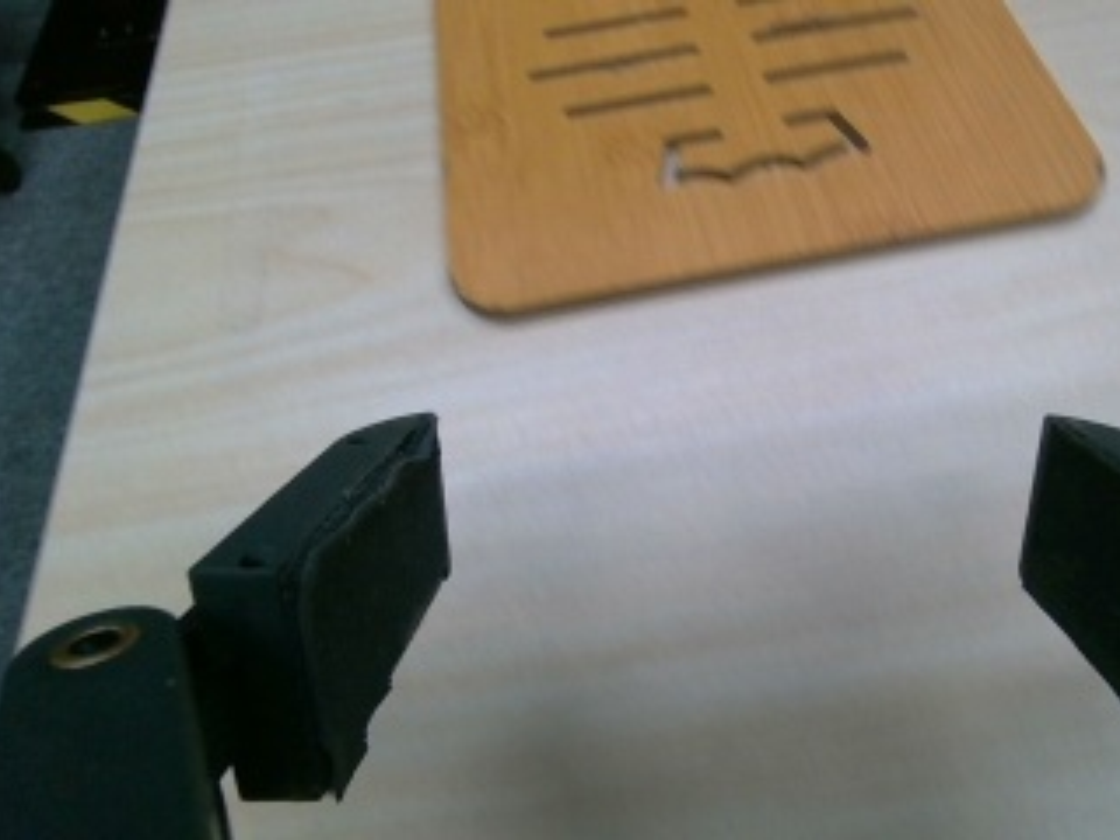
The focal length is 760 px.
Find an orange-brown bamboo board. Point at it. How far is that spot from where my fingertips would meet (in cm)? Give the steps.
Where the fingertips would meet: pixel (737, 463), depth: about 11.2 cm
Orange-brown bamboo board: pixel (691, 138), depth: about 17.6 cm
Forward = object depth - fingertip depth = 17.6 - 11.2 = 6.4 cm
Right of the fingertips: about -0.5 cm
Down from the fingertips: about -7.2 cm
Total distance = sqrt(forward^2 + right^2 + down^2) = sqrt(6.4^2 + (-0.5)^2 + (-7.2)^2) = 9.6 cm
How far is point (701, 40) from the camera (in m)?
0.192
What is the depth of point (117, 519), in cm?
14.2
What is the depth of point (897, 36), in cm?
18.9
